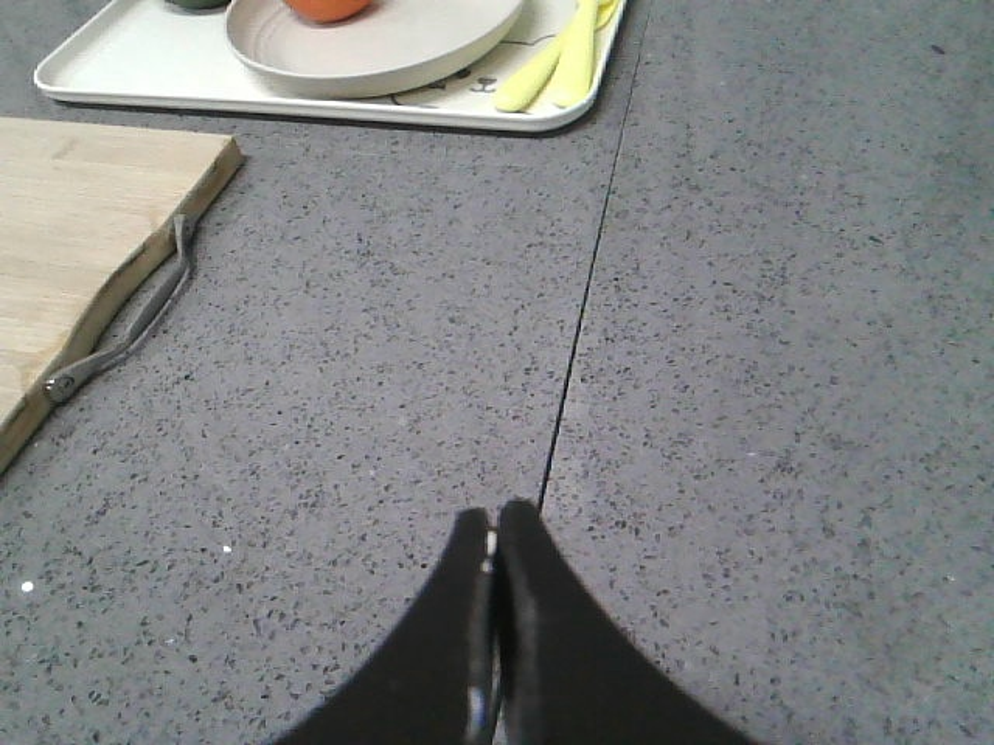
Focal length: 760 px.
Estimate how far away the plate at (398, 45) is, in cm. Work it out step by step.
Physical size ~ 16.8 cm
Edge pixels: (232, 48), (491, 48)
Size in pixels = 491 - 232 = 259 px
Depth = focal length * physical size / size in pixels = 760 * 16.8 / 259 = 49.3 cm
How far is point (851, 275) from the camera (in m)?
0.338
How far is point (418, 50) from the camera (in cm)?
50.1
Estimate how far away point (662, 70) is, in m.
0.460
